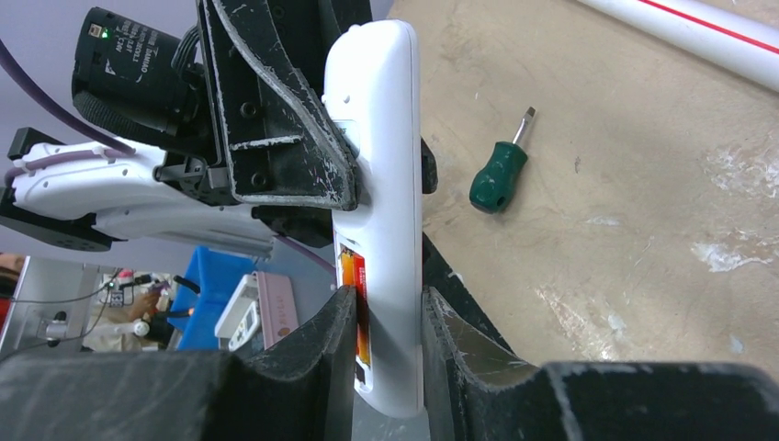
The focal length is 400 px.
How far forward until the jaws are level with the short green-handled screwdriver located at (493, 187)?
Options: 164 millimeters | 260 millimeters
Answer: 164 millimeters
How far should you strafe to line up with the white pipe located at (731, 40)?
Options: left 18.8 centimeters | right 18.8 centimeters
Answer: right 18.8 centimeters
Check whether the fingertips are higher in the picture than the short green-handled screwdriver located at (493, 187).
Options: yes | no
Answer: no
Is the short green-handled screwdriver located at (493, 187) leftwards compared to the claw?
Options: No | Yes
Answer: No
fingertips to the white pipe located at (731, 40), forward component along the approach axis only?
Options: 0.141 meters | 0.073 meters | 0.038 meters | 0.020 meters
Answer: 0.141 meters
